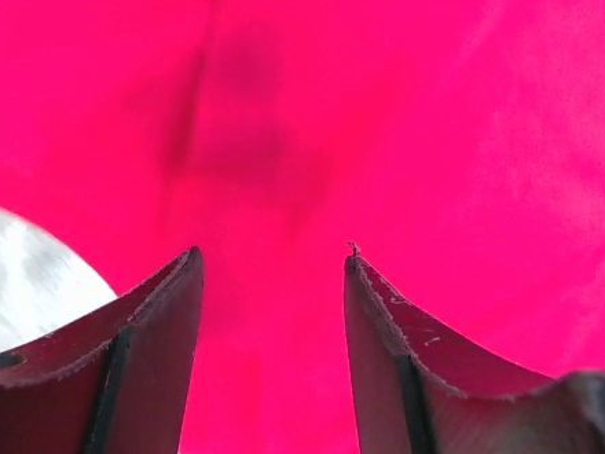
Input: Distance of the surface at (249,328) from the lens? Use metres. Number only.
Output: 0.236
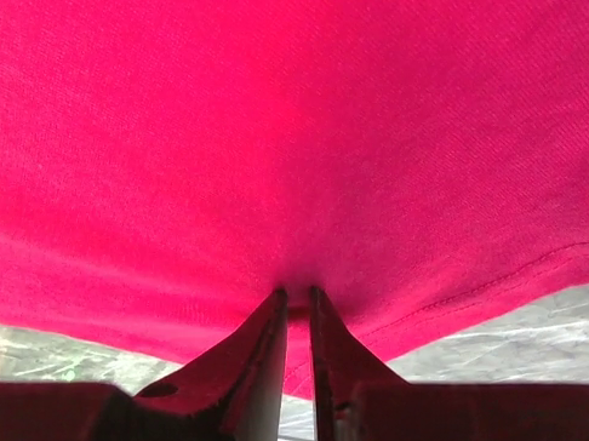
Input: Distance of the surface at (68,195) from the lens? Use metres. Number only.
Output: 0.112
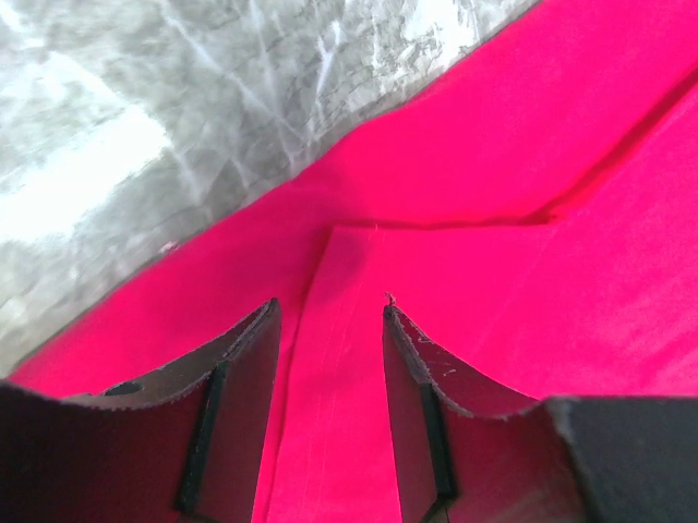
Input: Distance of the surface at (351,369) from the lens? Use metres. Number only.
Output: 0.205
